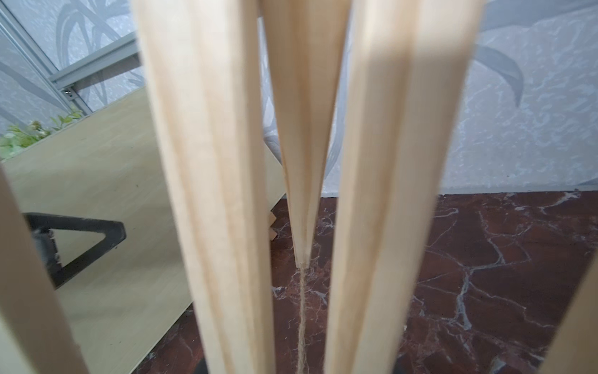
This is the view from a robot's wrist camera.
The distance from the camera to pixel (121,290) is 341 mm.
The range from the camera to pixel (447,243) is 381 mm.
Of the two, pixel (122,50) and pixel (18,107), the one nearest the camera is pixel (122,50).
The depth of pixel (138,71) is 545 mm.
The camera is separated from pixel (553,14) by 303 mm.
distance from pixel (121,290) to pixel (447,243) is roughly 494 mm
